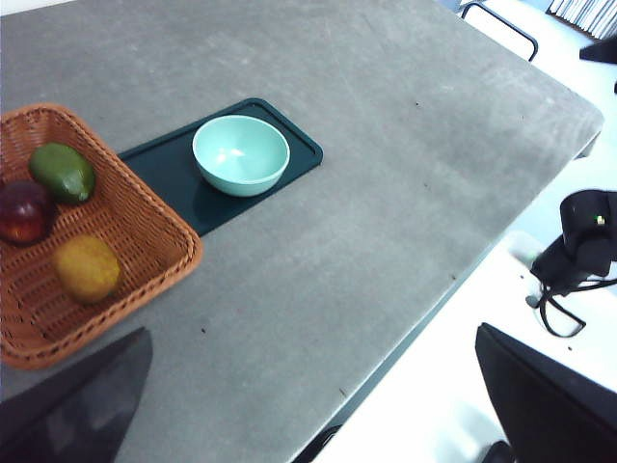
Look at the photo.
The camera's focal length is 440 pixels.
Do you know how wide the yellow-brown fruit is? 4.9 centimeters.
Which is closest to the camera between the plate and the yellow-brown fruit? The yellow-brown fruit.
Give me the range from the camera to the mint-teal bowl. 60.5 centimeters.
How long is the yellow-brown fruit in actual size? 7.4 centimeters.
